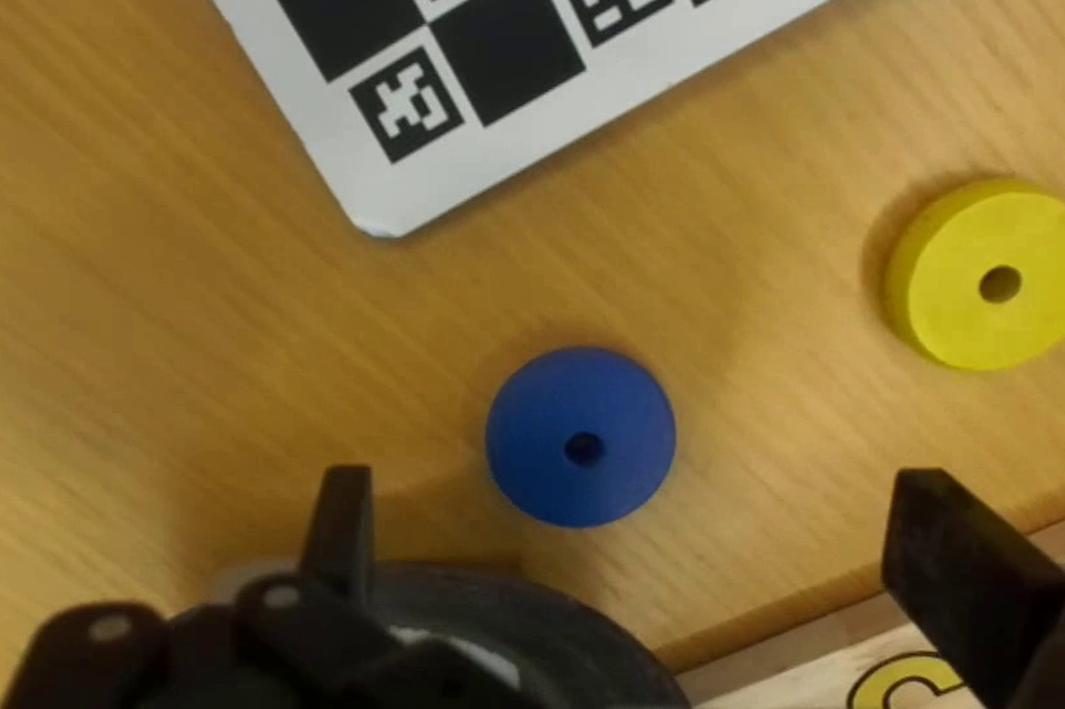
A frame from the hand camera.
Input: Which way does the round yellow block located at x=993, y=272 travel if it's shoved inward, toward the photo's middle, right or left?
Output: left
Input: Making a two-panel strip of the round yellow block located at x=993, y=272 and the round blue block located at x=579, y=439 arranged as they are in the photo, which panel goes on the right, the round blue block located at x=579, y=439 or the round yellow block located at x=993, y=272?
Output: the round yellow block
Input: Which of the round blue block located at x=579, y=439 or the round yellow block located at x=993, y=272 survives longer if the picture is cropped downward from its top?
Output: the round blue block
